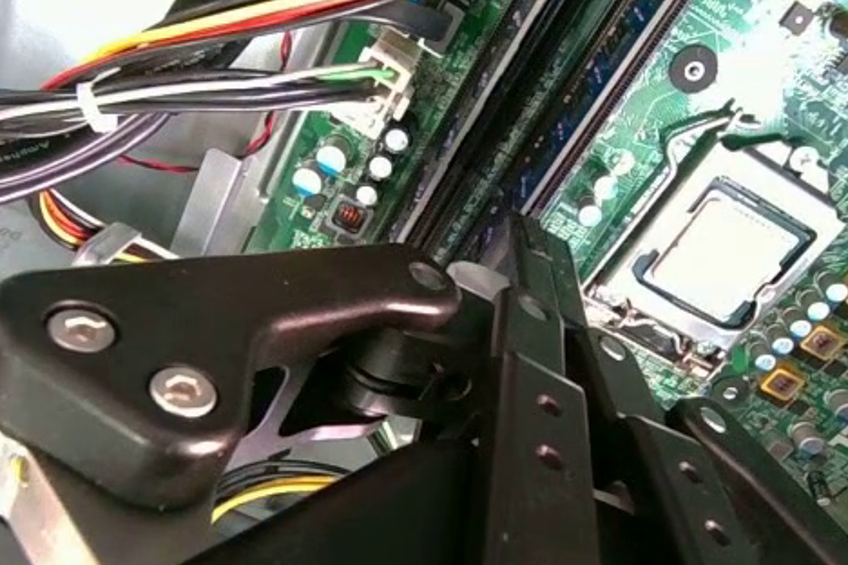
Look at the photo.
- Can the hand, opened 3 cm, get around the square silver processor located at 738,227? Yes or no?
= No
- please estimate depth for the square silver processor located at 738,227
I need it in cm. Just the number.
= 19.7
